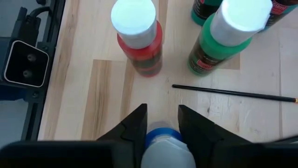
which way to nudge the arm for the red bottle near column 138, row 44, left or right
Left
